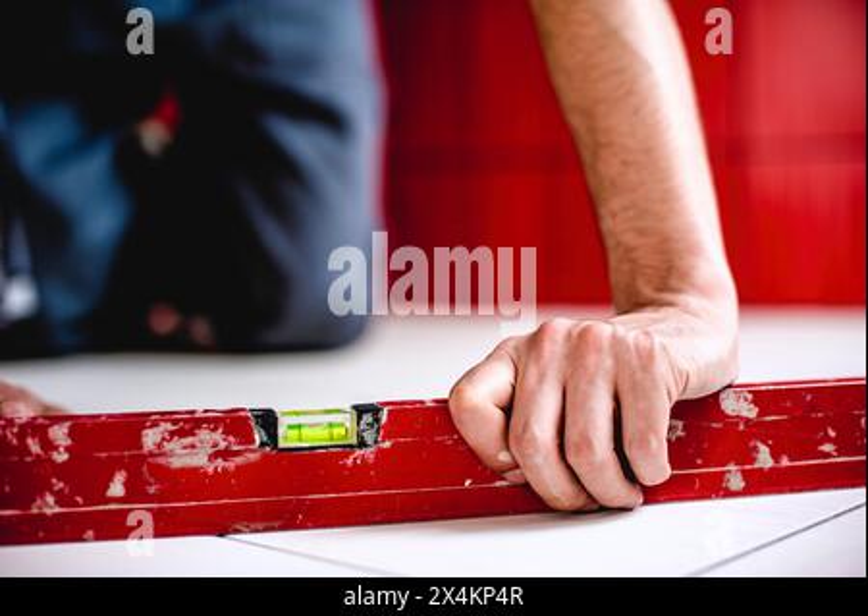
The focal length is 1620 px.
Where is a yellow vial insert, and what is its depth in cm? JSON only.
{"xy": [317, 427], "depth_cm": 79.5}
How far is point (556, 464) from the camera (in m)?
0.783
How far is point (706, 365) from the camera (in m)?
0.823
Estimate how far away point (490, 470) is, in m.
0.816
